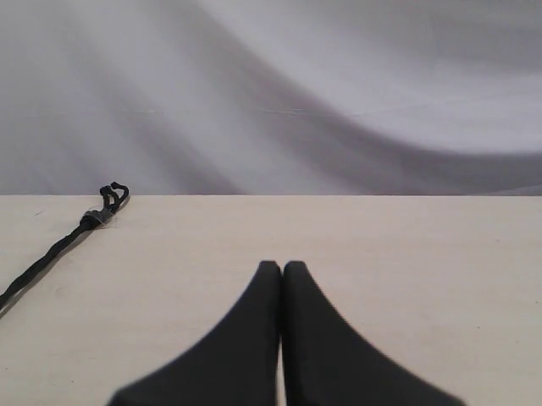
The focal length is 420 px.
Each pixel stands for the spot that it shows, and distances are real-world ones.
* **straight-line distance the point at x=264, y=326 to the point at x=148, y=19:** 95.7 centimeters
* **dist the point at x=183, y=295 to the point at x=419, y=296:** 25.9 centimeters
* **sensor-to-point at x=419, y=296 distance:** 45.4 centimeters
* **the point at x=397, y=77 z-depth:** 91.2 centimeters
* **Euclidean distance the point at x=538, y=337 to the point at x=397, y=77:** 64.4 centimeters
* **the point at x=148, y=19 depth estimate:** 91.4 centimeters
